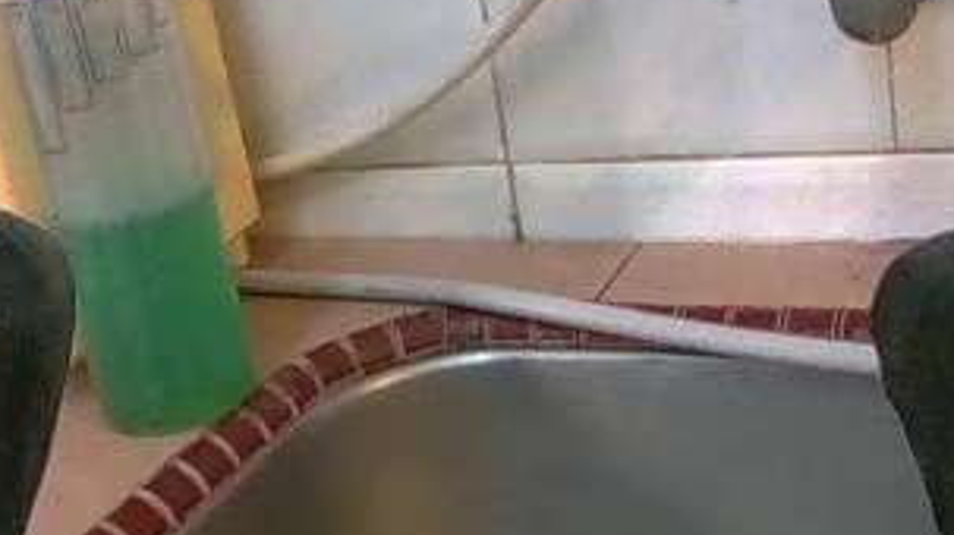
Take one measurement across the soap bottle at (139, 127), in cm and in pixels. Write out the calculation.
Actual span: about 5.1 cm
Edge pixels: (43, 155), (192, 113)
Span in pixels = sqrt((192 - 43)^2 + (155 - 113)^2) = 155 px
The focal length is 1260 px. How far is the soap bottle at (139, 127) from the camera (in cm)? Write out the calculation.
Distance = focal length * actual span / span in pixels = 1260 * 5.1 / 155 = 41.5 cm
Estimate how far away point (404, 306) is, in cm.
51.8
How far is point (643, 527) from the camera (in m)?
0.47
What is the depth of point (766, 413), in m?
0.44
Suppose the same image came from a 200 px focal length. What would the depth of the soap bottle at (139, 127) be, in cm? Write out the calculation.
Distance = focal length * actual span / span in pixels = 200 * 5.1 / 155 = 6.6 cm
